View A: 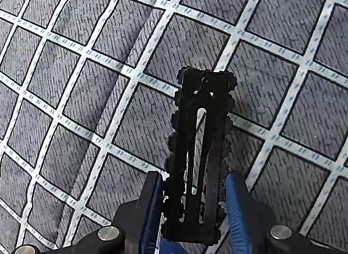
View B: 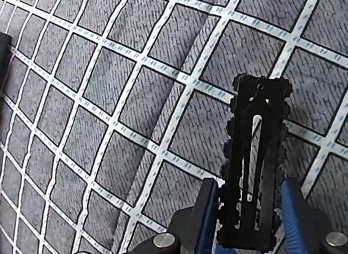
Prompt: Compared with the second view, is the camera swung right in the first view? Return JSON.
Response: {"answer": "yes"}

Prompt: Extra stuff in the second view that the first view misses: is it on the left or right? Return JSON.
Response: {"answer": "left"}

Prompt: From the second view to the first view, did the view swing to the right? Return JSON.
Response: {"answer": "yes"}

